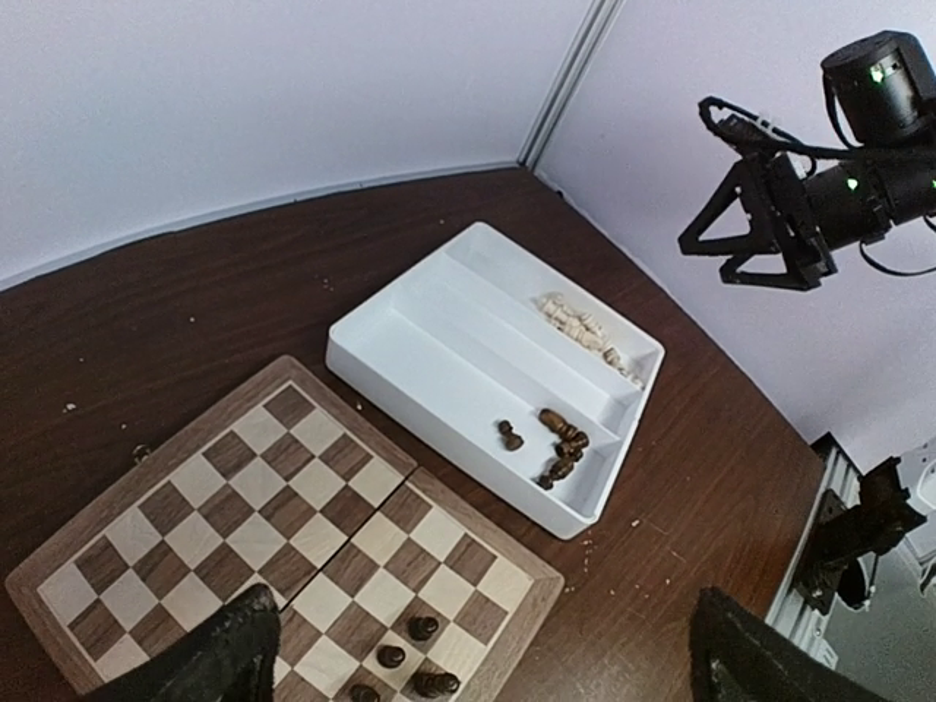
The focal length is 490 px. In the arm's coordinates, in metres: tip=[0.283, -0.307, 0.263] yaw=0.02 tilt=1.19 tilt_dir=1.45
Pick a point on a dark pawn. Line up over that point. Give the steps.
Dark pawn: at (424, 628)
Where the gripper would land: (361, 687)
Offset right in the image ≈ 0.034 m
Offset up in the image ≈ 0.041 m
Image right, in the arm's axes = (cos(yaw), sin(yaw)) = (cos(0.02), sin(0.02)) = (1.000, 0.020)
Image up, in the arm's axes = (-sin(yaw), cos(yaw)) = (-0.020, 1.000)
Move = offset right × image right + offset up × image up = 0.034 × (1.000, 0.020) + 0.041 × (-0.020, 1.000) = (0.033, 0.042) m
Target = tip + move = (0.283, -0.307) + (0.033, 0.042) = (0.316, -0.265) m
Distance to move = √(0.033² + 0.042²) = 0.053 m
Lined up to begin with (within 0.02 m)? 0.053 ≥ 0.02, so no
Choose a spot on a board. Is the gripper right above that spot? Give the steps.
Board: at (278, 490)
Where the gripper would land: (361, 687)
Offset right in the image ≈ -0.074 m
Offset up in the image ≈ 0.123 m
Image right, in the arm's axes = (cos(yaw), sin(yaw)) = (cos(0.02), sin(0.02)) = (1.000, 0.020)
Image up, in the arm's axes = (-sin(yaw), cos(yaw)) = (-0.020, 1.000)
Move = offset right × image right + offset up × image up = -0.074 × (1.000, 0.020) + 0.123 × (-0.020, 1.000) = (-0.076, 0.122) m
Target = tip + move = (0.283, -0.307) + (-0.076, 0.122) = (0.207, -0.185) m
Distance to move = √((-0.076)² + 0.122²) = 0.144 m
Lined up (within 0.02 m)? 0.144 ≥ 0.02, so no
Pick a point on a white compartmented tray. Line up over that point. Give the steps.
White compartmented tray: at (454, 350)
Where the gripper would land: (361, 687)
Offset right in the image ≈ 0.050 m
Offset up in the image ≈ 0.313 m
Image right, in the arm's axes = (cos(yaw), sin(yaw)) = (cos(0.02), sin(0.02)) = (1.000, 0.020)
Image up, in the arm's axes = (-sin(yaw), cos(yaw)) = (-0.020, 1.000)
Move = offset right × image right + offset up × image up = 0.050 × (1.000, 0.020) + 0.313 × (-0.020, 1.000) = (0.044, 0.314) m
Target = tip + move = (0.283, -0.307) + (0.044, 0.314) = (0.327, 0.007) m
Distance to move = √(0.044² + 0.314²) = 0.317 m
Lined up to begin with (within 0.02 m)? 0.317 ≥ 0.02, so no
